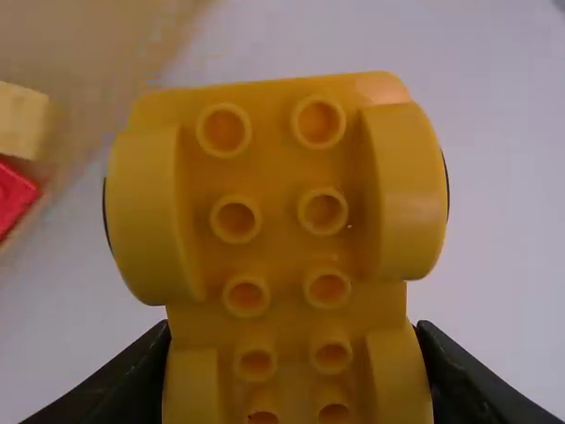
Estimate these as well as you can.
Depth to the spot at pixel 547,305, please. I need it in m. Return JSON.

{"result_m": 0.287}

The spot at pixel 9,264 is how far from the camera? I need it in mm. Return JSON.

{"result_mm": 188}

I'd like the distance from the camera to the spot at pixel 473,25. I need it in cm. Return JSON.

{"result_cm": 25.2}

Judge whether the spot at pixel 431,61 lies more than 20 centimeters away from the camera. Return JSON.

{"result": true}

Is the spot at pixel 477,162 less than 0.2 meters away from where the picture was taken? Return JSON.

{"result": false}

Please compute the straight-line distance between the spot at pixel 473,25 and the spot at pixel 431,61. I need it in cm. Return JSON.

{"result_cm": 4.5}

